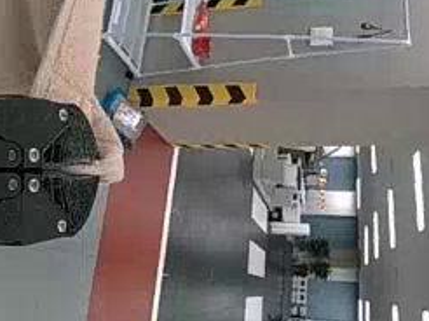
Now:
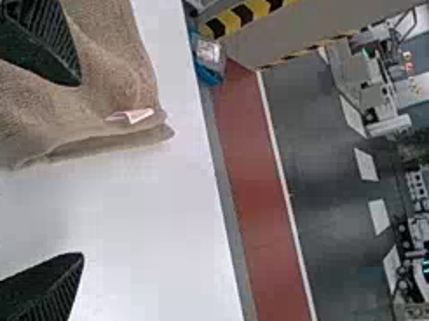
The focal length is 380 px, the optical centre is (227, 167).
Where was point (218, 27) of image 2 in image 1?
[147, 97]
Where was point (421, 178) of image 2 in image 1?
[305, 285]
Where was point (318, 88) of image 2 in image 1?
[235, 174]
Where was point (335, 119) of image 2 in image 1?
[241, 208]
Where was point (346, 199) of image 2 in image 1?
[225, 288]
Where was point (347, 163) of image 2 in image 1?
[239, 252]
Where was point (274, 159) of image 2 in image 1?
[161, 235]
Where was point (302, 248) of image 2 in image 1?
out of view
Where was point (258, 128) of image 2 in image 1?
[156, 200]
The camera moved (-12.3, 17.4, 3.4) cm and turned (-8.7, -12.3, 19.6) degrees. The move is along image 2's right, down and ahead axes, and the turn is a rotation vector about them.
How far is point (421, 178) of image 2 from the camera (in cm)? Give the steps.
In image 1: (305, 285)
Lens distortion: small
Without the rotation = (305, 285) rotated by (8.7, 12.3, -19.6) degrees = (418, 183)
Shift in y = 183 - 178 = 5 px, too small to triangulate
Depth by eye ~ 1429.5 cm
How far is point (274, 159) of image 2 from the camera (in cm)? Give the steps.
In image 1: (161, 235)
Lens distortion: small
Without the rotation = (161, 235) rotated by (8.7, 12.3, -19.6) degrees = (258, 181)
Shift in y = 181 - 159 = 22 px
Pixels from centre = 181 - 167 = 14 px
Depth = (focal length * move down - pixels from centre * move ahead) / shift = (380 * 17.4 - 14 * 3.4) / 22 = (6612 - 47.6) / 22 = 6564.4 / 22 = 298.4 cm
